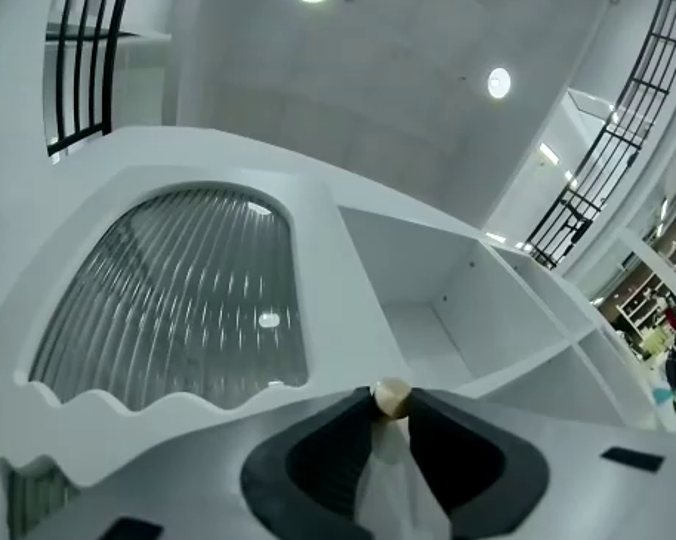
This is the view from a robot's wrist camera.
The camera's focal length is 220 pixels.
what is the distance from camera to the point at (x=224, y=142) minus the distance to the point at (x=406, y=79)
-6.5 feet
